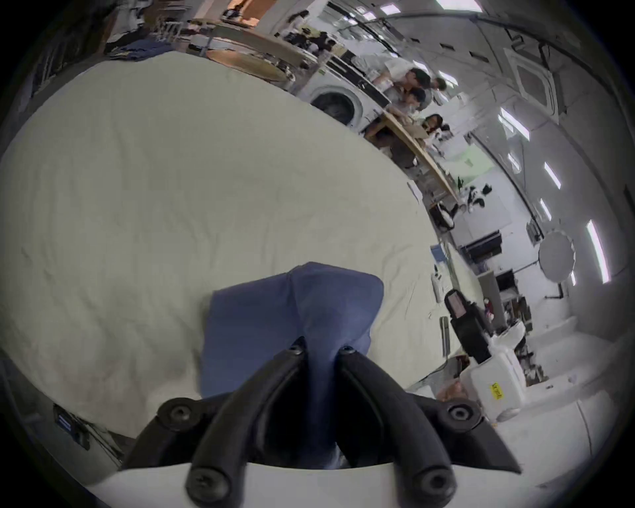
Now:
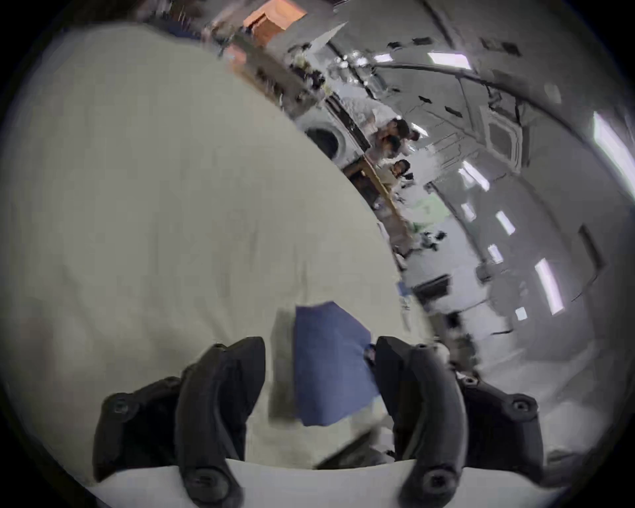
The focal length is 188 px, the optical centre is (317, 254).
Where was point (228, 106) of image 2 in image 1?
[197, 113]
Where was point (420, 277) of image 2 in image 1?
[470, 235]
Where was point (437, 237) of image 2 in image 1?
[483, 192]
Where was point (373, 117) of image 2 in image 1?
[388, 71]
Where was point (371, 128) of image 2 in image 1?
[386, 83]
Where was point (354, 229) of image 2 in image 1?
[365, 196]
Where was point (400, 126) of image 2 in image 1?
[420, 77]
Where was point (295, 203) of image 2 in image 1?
[272, 189]
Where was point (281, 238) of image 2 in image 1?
[248, 232]
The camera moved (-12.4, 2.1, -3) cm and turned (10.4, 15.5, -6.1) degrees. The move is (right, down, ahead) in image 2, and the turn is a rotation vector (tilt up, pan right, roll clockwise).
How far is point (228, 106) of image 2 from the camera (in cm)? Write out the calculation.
Same point in image 1: (197, 113)
Lens distortion: too large to triangulate
Estimated depth ≈ 30.5 cm
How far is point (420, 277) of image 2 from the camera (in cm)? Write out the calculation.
Same point in image 1: (470, 235)
Lens distortion: too large to triangulate
Estimated depth ≈ 462.8 cm
